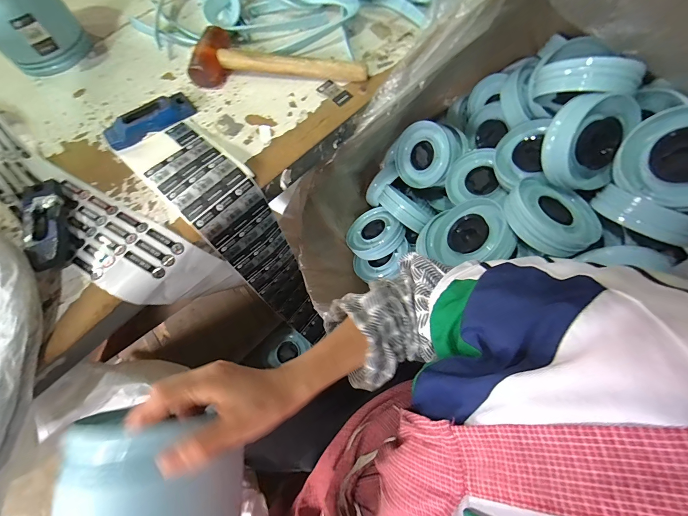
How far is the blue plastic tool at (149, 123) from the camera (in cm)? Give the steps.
Edge pixels: (106, 141), (189, 100)
Real span parallel to the image plane ~ 14.3 cm
Span in the image = sqrt((189 - 106)**2 + (141 - 100)**2) = 93 px
Focal length ~ 320 px
Depth = focal length * real span / span in the image = 320 * 14.3 / 93 = 49.2 cm
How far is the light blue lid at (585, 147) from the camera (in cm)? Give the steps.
Edge pixels: (550, 122), (640, 122)
Real span parallel to the image plane ~ 13.3 cm
Span in the image = 640 - 550 = 90 px
Depth = focal length * real span / span in the image = 320 * 13.3 / 90 = 47.3 cm
